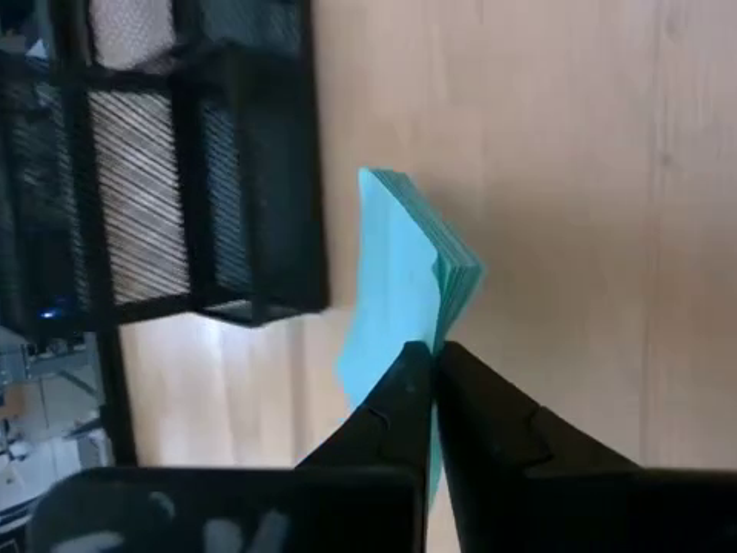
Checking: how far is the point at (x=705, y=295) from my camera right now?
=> roughly 5.0 in
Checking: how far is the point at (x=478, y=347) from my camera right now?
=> roughly 7.0 in
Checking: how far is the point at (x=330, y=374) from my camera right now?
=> roughly 9.3 in
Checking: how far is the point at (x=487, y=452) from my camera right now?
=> roughly 2.5 in
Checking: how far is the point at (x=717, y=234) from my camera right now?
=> roughly 4.9 in
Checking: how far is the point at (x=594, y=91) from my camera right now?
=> roughly 5.5 in
